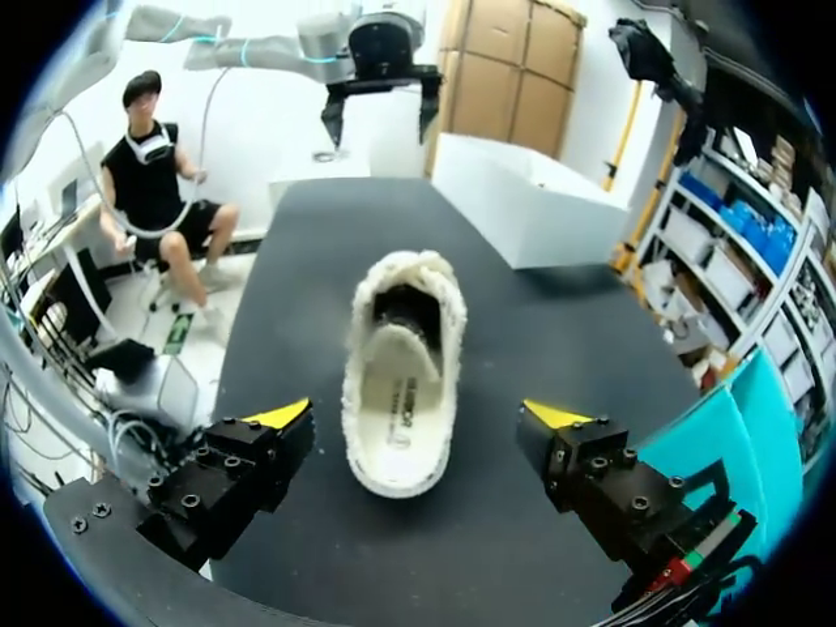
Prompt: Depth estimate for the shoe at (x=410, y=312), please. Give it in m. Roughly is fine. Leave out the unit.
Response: 0.23

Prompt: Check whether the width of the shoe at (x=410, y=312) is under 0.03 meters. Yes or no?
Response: No

